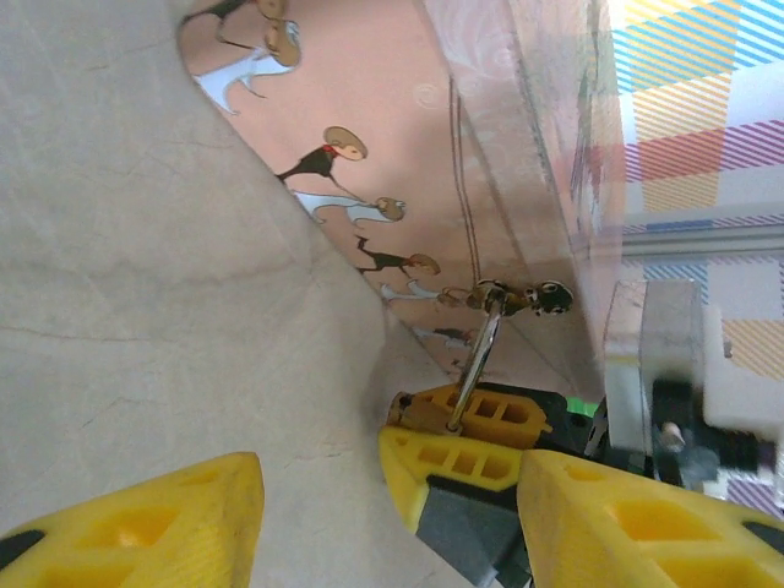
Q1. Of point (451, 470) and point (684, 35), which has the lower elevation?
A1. Point (451, 470)

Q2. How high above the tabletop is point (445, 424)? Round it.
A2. 4 centimetres

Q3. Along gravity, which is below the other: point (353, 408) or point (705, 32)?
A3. Point (353, 408)

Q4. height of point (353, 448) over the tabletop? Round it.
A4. 0 centimetres

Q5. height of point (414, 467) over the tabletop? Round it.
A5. 3 centimetres

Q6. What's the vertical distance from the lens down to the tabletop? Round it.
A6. 11 centimetres

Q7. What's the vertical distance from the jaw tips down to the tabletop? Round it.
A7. 7 centimetres

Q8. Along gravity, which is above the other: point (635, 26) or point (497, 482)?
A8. Point (635, 26)

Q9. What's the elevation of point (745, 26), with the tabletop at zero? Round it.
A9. 17 centimetres

